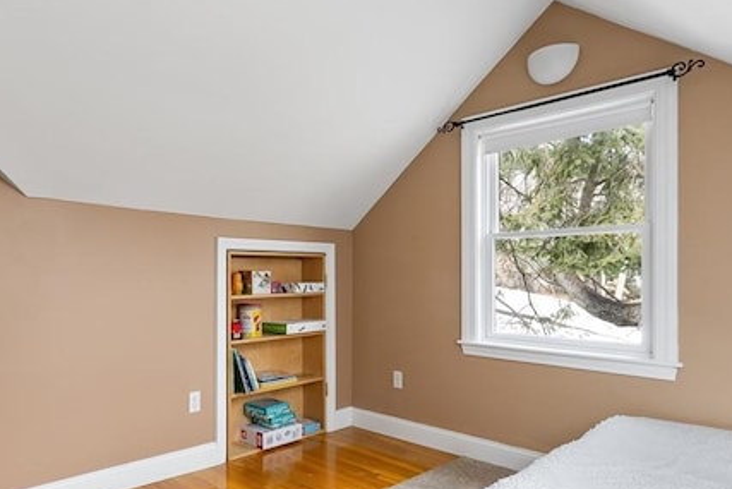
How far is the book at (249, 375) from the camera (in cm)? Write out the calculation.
Edges: (242, 353), (251, 392)
Physical size ≈ 24.6 cm
Size in the image = √((251 - 242)² + (392 - 353)²) = 40 px
Focal length ≈ 500 px
Depth = focal length × physical size / size in the image = 500 × 24.6 / 40 = 307.5 cm
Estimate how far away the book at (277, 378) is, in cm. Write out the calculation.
Edges: (257, 381), (297, 377)
Physical size ≈ 26.5 cm
Size in the image = √((297 - 257)² + (381 - 377)²) = 40 px
Depth = focal length × physical size / size in the image = 500 × 26.5 / 40 = 331.2 cm
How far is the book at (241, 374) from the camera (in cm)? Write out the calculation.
Edges: (237, 350), (239, 393)
Physical size ≈ 26.6 cm
Size in the image = √((239 - 237)² + (393 - 350)²) = 43 px
Depth = focal length × physical size / size in the image = 500 × 26.6 / 43 = 309.3 cm
